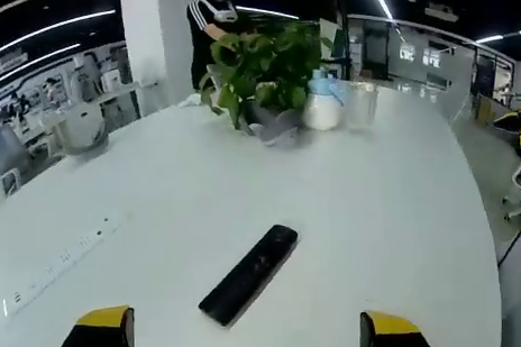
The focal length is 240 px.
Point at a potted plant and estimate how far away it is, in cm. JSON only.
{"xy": [265, 67], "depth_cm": 51.4}
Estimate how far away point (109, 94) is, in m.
2.139
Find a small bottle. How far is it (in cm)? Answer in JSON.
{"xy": [322, 108], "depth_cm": 57.3}
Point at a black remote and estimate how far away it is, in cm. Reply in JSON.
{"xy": [226, 301], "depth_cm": 23.7}
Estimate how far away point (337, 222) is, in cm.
33.8
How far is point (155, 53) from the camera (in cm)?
205.0
